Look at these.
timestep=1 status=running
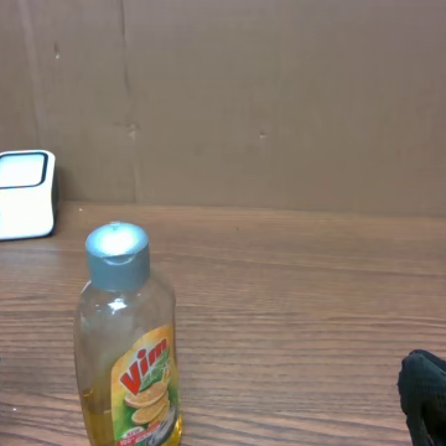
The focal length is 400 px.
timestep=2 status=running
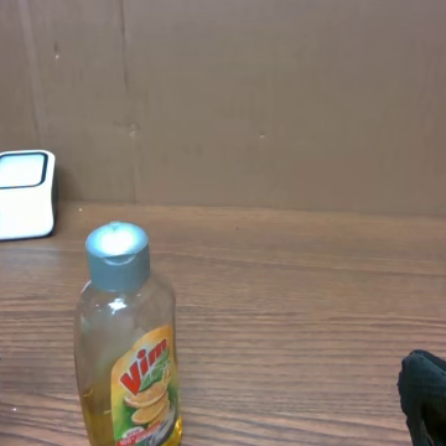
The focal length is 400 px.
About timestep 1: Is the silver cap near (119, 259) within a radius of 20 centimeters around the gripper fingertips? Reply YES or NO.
YES
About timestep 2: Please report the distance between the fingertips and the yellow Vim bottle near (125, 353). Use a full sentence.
The yellow Vim bottle near (125, 353) is located 12.4 centimeters from the end effector's fingertips.
